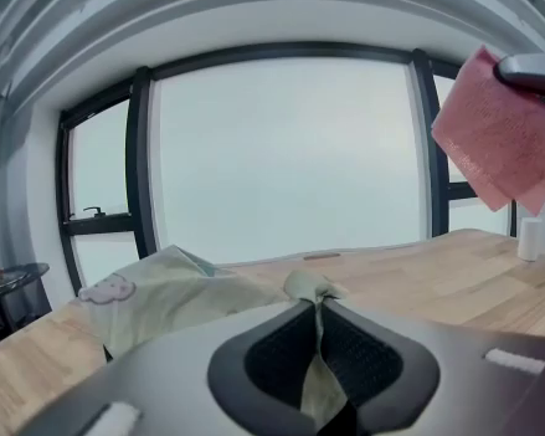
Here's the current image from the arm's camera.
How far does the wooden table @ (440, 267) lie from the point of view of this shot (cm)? Roughly 33.4 cm
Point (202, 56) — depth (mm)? Roughly 821 mm
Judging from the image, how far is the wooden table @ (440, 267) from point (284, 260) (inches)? Roughly 17.7 in
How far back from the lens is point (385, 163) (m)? Roughly 0.843 m
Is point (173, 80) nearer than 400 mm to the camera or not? No
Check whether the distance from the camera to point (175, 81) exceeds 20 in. Yes
